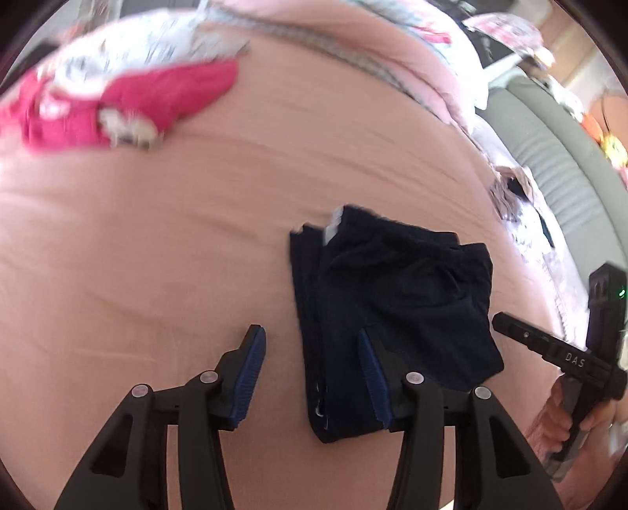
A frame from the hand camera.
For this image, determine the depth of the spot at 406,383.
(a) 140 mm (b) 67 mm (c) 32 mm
b

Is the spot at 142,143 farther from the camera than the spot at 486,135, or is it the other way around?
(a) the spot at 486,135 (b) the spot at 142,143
a

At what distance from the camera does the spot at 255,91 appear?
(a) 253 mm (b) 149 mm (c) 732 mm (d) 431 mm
a

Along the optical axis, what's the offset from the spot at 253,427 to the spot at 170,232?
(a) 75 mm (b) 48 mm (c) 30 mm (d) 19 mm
c

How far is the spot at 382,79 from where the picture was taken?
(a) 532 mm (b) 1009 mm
a

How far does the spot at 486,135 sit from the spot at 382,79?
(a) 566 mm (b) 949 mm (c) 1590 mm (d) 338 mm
a

